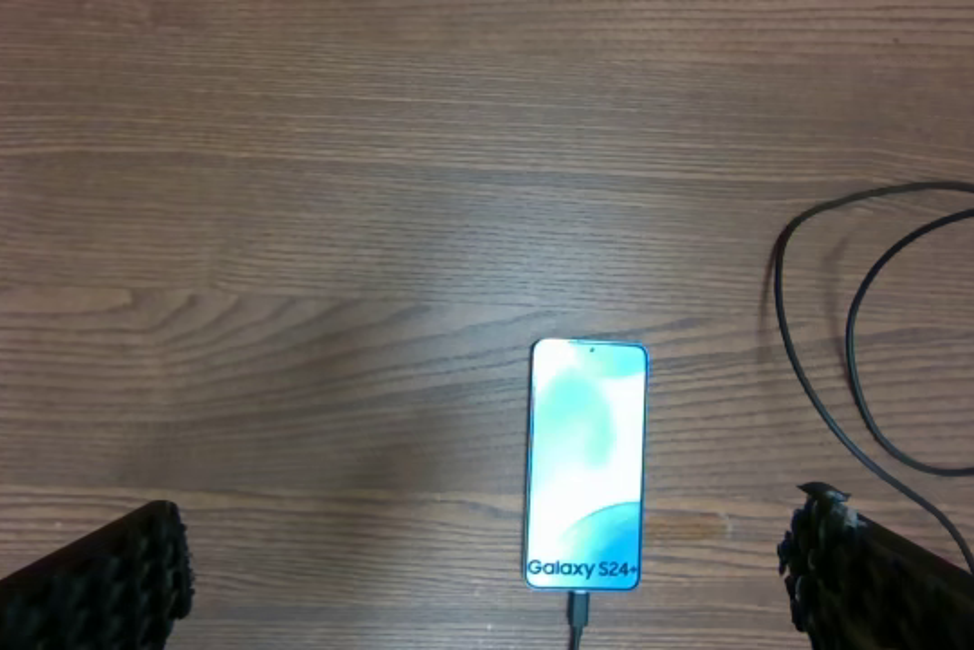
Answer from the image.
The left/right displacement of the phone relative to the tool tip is 7.4 centimetres to the right.
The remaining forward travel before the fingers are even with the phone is 22.6 centimetres.
